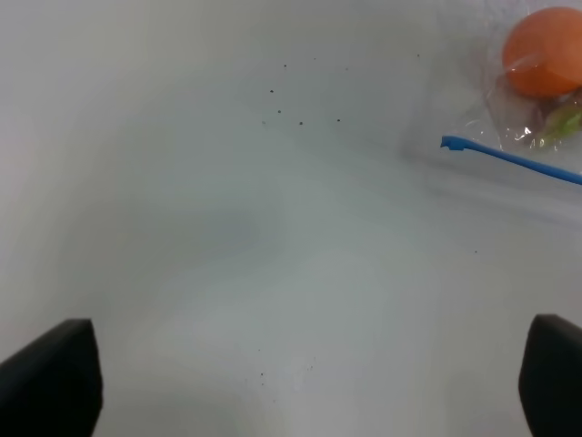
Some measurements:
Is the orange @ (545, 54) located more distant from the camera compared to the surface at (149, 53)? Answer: no
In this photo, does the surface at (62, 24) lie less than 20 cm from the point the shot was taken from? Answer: no
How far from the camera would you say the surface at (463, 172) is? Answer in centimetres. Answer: 42.5
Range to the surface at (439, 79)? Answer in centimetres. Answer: 45.7
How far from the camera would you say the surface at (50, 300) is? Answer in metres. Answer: 0.396
